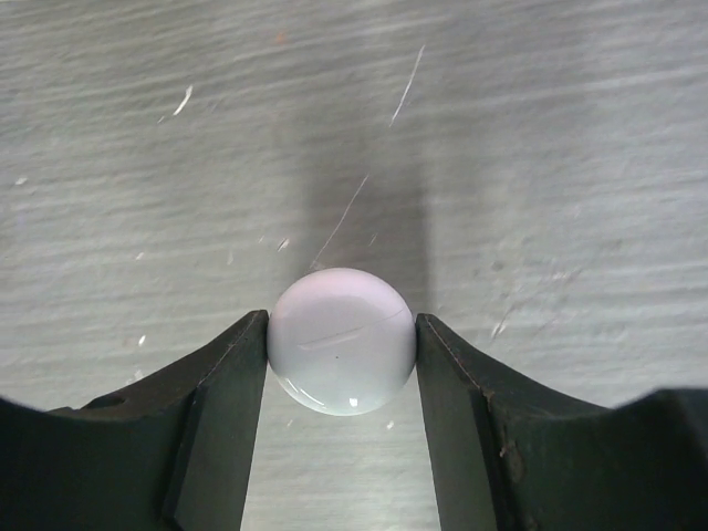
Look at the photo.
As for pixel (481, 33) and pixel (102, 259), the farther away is pixel (102, 259).
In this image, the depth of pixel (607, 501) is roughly 45 millimeters.
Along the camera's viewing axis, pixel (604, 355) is 181 millimeters out.
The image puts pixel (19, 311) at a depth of 213 millimeters.
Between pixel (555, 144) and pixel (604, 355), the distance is 90 millimeters.
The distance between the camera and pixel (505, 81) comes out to 162 millimeters.
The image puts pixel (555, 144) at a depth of 165 millimeters.
